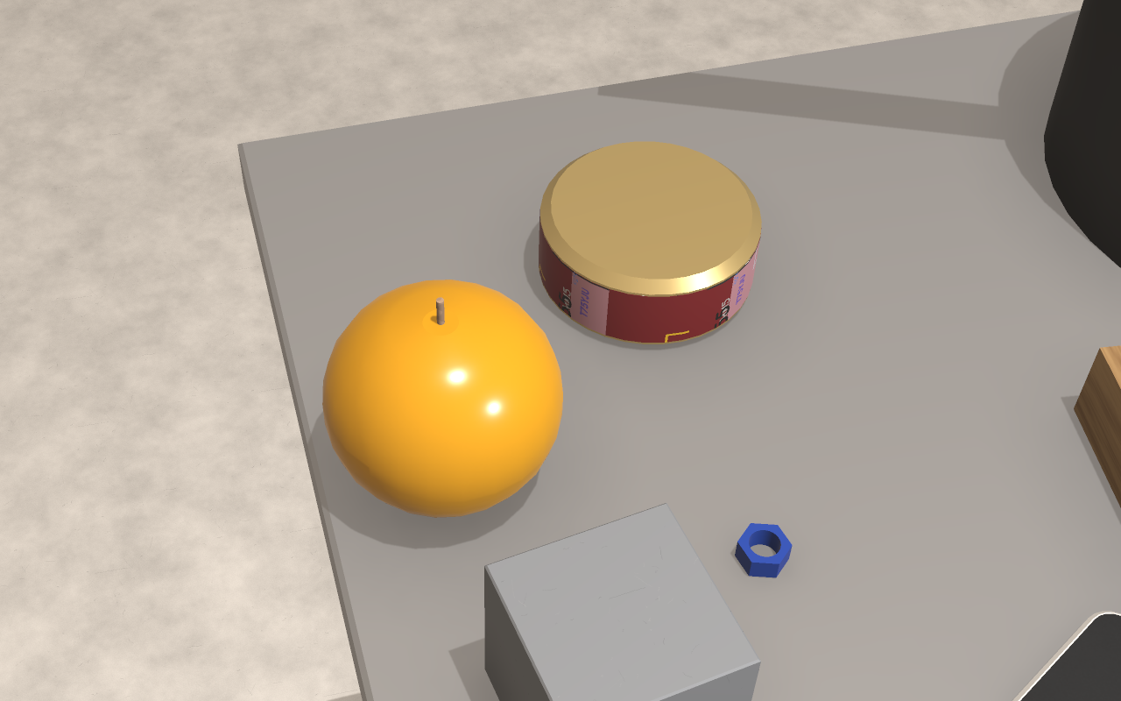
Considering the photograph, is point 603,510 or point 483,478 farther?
point 603,510

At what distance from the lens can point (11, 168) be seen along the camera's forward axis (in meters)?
2.029

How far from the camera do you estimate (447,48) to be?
7.306 ft

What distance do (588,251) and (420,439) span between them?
0.123 metres

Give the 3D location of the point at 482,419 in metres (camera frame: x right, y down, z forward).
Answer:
(-0.024, 0.022, 0.493)

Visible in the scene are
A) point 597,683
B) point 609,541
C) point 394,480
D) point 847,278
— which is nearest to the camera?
point 597,683

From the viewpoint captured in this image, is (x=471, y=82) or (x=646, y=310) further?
(x=471, y=82)

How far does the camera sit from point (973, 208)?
65.6cm

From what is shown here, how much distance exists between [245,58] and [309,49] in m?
0.090

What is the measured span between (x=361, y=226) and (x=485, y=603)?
0.708 ft

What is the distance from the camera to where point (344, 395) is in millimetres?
503

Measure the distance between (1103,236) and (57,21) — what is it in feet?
6.246

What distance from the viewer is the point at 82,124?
2.091 m

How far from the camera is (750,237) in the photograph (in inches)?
23.28

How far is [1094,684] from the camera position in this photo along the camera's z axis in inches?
19.56

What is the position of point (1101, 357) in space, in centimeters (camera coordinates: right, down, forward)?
(19.2, 0.3, 55.9)

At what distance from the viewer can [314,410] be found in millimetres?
572
